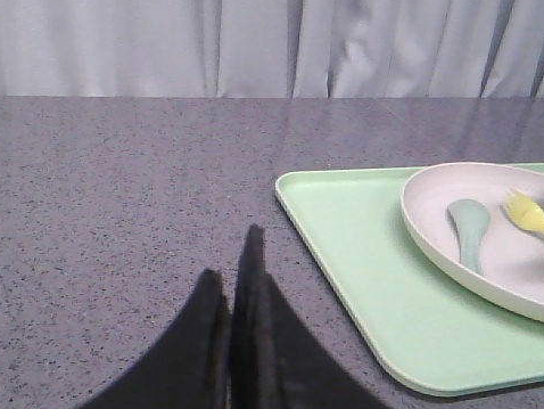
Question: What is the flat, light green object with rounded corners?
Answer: It appears to be a cutting board or a tray.

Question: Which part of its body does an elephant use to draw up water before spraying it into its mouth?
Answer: An elephant uses its trunk to draw up water.

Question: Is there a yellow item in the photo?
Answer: Yes, a yellow item is visible near the right edge of the photo.

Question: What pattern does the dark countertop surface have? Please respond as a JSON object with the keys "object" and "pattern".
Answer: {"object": "countertop", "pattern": "speckled"}

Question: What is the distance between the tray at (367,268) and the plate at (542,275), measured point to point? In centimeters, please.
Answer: About 14.2 cm.

